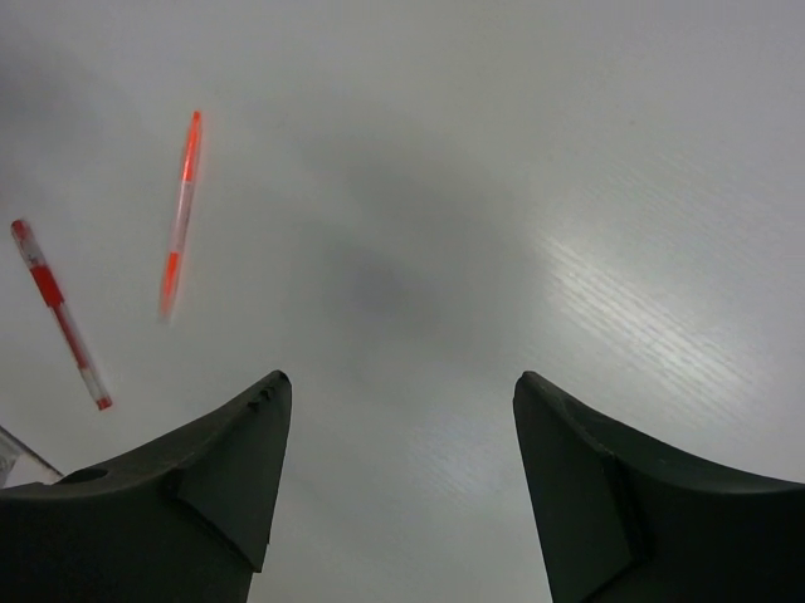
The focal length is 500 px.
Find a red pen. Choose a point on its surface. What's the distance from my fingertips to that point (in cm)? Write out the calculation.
Where the fingertips would meet: at (401, 382), depth ≈ 14.9 cm
Red pen: at (20, 231), depth ≈ 35.1 cm
Ahead = object depth − fingertip depth = 35.1 − 14.9 = 20.2 cm
Right of the fingertips ≈ -27.6 cm
Down from the fingertips ≈ -7.6 cm
Distance = √(ahead² + right² + down²) = √(20.2² + (-27.6)² + (-7.6)²) = 35.0 cm
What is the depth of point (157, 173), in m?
0.330
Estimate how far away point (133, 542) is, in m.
0.062
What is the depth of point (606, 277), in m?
0.285
